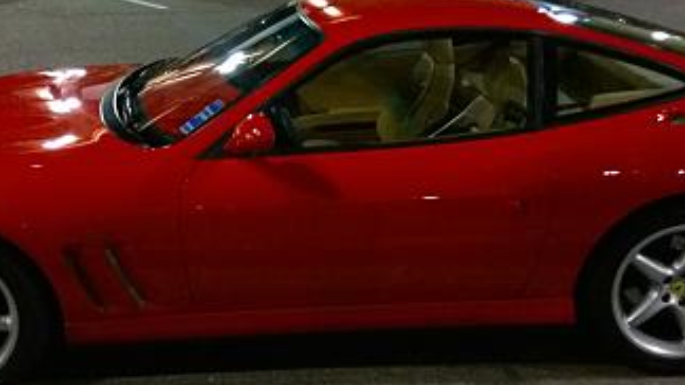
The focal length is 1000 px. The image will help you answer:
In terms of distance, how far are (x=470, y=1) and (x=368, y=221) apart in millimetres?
1050

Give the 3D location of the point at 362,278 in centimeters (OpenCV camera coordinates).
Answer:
(7, 30, 361)

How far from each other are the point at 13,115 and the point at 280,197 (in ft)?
4.15

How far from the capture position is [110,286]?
353cm

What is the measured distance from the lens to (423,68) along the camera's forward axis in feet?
13.4

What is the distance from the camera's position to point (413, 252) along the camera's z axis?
3.59 meters

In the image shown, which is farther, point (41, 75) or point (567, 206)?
point (41, 75)

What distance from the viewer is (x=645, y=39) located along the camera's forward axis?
12.9 ft

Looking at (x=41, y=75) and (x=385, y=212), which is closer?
(x=385, y=212)

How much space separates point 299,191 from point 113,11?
31.2 feet

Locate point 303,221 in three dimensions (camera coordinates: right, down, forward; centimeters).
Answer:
(-14, 10, 348)

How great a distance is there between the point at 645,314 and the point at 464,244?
76 centimetres

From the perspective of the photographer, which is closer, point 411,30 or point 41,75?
point 411,30

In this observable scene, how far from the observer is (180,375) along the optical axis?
3.87 m

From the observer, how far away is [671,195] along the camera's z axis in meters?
3.62

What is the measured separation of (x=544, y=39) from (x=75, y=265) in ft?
6.20

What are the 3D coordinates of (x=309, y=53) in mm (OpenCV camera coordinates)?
(-120, -506, 3641)

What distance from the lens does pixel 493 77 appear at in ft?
12.8

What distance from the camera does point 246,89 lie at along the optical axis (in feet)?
12.0

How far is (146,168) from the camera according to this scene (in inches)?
136

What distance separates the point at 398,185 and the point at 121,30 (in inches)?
316
